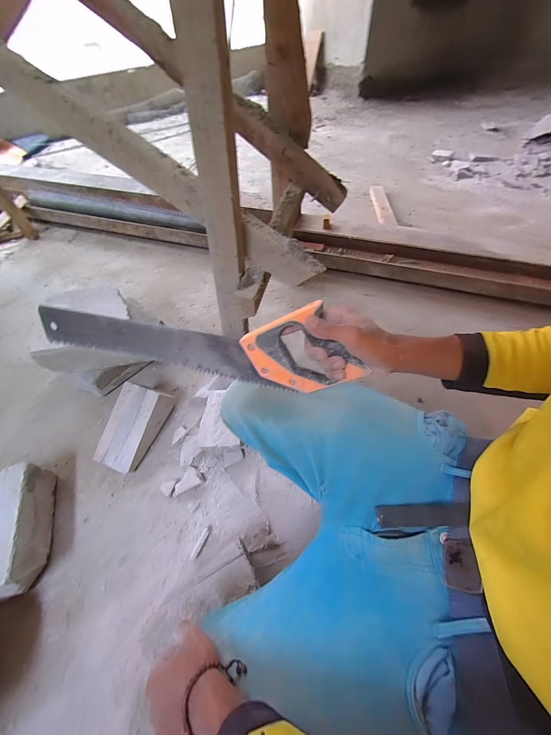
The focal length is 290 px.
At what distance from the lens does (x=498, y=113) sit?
1775 millimetres

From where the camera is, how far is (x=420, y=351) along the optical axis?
331 millimetres

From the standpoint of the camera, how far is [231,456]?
0.70 meters

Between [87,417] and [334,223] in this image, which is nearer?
[87,417]

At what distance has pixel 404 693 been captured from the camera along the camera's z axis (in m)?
0.28

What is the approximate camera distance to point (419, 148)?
5.231 feet

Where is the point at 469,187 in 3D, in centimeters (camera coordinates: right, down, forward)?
(89.8, -83.4, 133.9)

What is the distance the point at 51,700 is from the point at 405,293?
1261 millimetres

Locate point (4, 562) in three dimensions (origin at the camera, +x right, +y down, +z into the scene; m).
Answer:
(-0.486, 0.348, 0.518)

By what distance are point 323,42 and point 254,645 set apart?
2973 mm

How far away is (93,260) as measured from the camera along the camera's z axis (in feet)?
3.83

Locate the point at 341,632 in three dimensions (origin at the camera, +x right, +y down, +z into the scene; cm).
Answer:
(7.4, 29.6, 32.4)

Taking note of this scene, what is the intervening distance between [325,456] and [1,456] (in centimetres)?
86.1

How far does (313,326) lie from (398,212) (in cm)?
120.0

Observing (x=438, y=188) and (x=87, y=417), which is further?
(x=438, y=188)

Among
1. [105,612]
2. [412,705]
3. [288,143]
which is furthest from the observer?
[288,143]

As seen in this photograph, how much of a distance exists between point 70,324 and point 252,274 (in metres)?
0.32

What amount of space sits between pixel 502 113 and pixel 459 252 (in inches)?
63.60

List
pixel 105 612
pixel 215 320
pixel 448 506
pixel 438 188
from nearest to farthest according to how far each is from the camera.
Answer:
pixel 448 506 → pixel 105 612 → pixel 215 320 → pixel 438 188

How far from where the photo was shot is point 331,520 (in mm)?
377

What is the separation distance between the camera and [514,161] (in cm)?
143.7

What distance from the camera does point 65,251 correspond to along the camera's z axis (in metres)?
1.23
